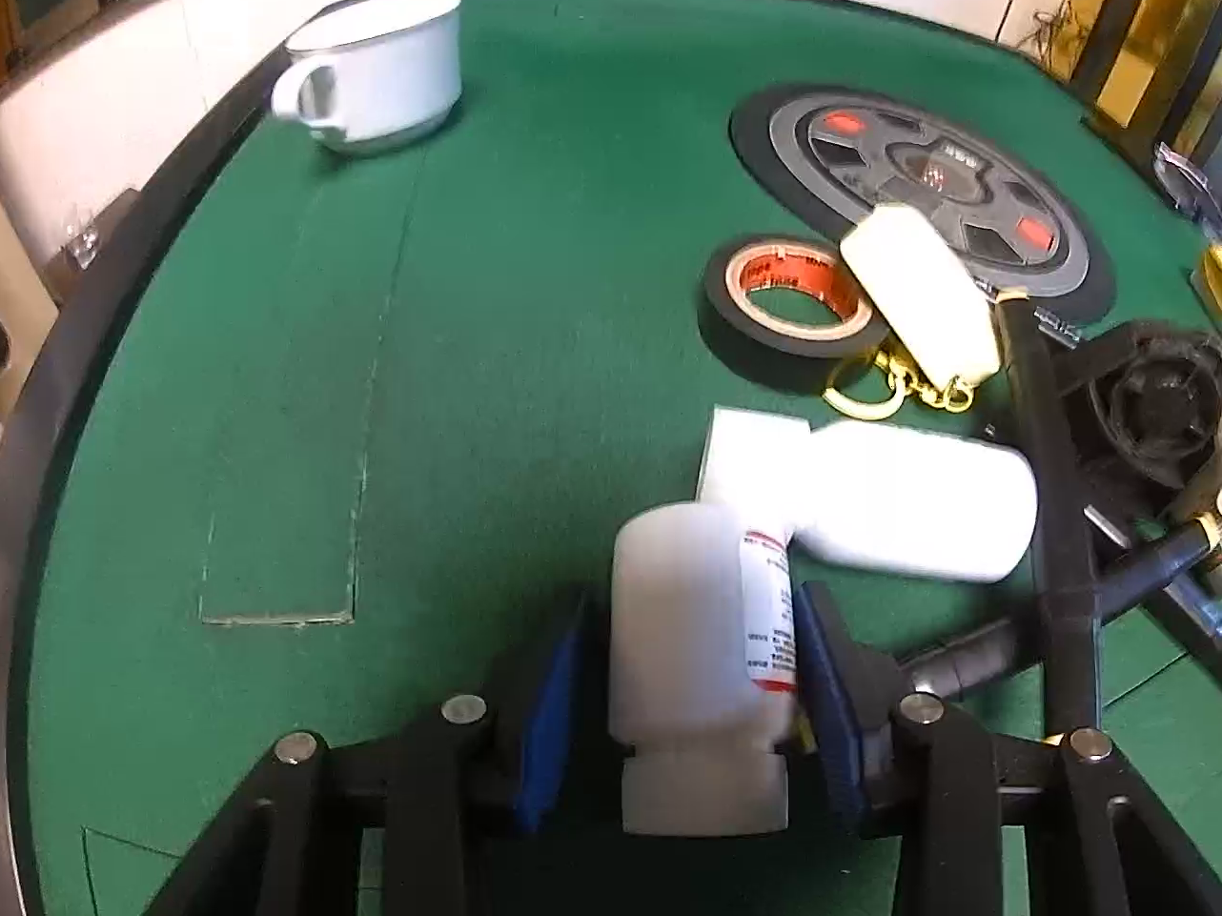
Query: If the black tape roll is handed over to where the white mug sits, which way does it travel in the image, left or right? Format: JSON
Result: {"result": "left"}
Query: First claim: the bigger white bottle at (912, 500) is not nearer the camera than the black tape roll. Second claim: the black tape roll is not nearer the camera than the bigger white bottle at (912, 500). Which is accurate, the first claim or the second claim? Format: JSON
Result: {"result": "the second claim"}
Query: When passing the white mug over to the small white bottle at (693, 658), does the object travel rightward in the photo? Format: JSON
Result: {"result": "yes"}
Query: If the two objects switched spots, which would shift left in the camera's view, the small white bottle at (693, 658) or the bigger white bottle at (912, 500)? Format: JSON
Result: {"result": "the bigger white bottle"}
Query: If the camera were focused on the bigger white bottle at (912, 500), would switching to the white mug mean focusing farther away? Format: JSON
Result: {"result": "yes"}
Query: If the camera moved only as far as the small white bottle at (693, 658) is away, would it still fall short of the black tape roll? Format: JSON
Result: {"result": "yes"}
